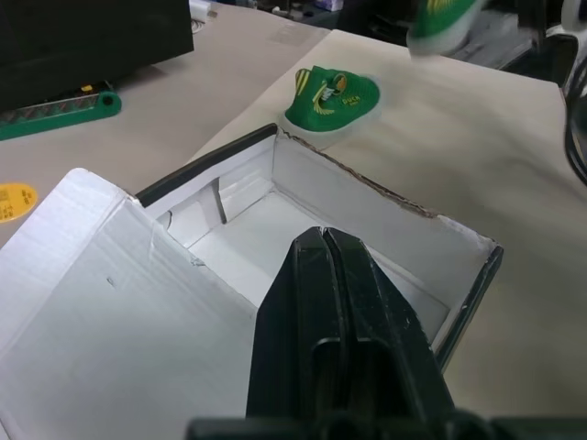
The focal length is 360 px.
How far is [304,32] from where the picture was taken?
58.0cm

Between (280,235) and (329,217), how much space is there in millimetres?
40

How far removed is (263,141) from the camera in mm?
265

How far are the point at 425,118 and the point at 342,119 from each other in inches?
4.58

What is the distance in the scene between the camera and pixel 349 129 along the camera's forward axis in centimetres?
39.1

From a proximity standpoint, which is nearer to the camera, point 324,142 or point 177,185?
point 177,185

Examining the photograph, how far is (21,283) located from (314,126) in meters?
0.270

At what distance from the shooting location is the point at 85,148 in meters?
0.316

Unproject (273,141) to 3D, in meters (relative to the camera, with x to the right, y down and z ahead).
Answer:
(-0.014, -0.059, 0.270)

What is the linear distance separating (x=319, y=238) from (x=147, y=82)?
1.301 feet

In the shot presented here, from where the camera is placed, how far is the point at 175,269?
0.173 meters

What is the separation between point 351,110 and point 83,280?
30.3cm

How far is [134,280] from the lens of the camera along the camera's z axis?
0.177 m

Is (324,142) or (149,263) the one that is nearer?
(149,263)

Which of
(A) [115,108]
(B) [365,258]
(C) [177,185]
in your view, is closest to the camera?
(B) [365,258]

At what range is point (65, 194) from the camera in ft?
0.604

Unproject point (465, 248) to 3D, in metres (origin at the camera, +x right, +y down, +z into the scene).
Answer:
(0.102, 0.016, 0.212)

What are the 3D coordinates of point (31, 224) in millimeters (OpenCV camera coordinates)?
(-133, 2, 182)

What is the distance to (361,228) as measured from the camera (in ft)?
0.850

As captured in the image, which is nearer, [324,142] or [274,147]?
[274,147]

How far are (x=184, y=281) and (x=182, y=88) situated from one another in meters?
0.304

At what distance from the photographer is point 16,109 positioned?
30.3 cm

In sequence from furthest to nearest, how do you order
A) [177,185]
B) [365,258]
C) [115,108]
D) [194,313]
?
[115,108] → [177,185] → [194,313] → [365,258]
